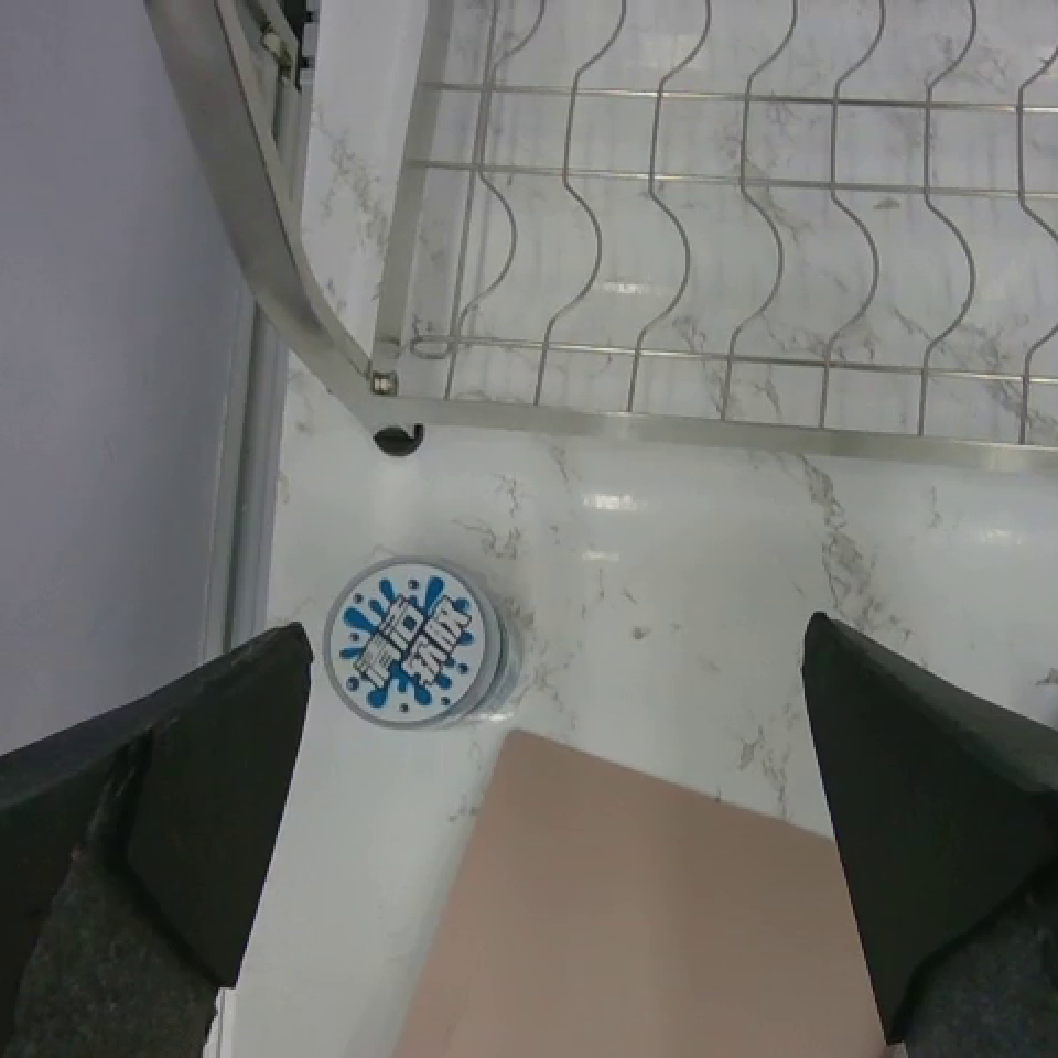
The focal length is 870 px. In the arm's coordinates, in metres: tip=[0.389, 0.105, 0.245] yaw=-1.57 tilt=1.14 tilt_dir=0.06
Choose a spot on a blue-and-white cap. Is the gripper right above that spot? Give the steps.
Blue-and-white cap: at (413, 642)
Spot straight below the gripper: (628, 709)
Error right in the image ~ -0.074 m
Error up in the image ~ 0.021 m
Image right, in the arm's axes = (cos(yaw), sin(yaw)) = (cos(-1.57), sin(-1.57)) = (0.001, -1.000)
Image up, in the arm's axes = (-sin(yaw), cos(yaw)) = (1.000, 0.001)
Move = error right * image right + error up * image up = -0.074 * (0.001, -1.000) + 0.021 * (1.000, 0.001) = (0.021, 0.074) m
Goal = tip + move = (0.389, 0.105) + (0.021, 0.074) = (0.410, 0.179) m
Length of the move = sqrt(0.021**2 + 0.074**2) = 0.077 m
Lined up (within 0.02 m)? 0.077 >= 0.02, so no
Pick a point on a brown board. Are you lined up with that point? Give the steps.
Brown board: at (638, 904)
Spot straight below the gripper: (628, 709)
Error right in the image ~ 0.002 m
Error up in the image ~ -0.078 m
Image right, in the arm's axes = (cos(yaw), sin(yaw)) = (cos(-1.57), sin(-1.57)) = (0.001, -1.000)
Image up, in the arm's axes = (-sin(yaw), cos(yaw)) = (1.000, 0.001)
Move = error right * image right + error up * image up = 0.002 * (0.001, -1.000) + (-0.078) * (1.000, 0.001) = (-0.078, -0.002) m
Goal = tip + move = (0.389, 0.105) + (-0.078, -0.002) = (0.311, 0.103) m
Length of the move = sqrt((-0.078)**2 + (-0.002)**2) = 0.078 m
Lined up (within 0.02 m)? 0.078 >= 0.02, so no
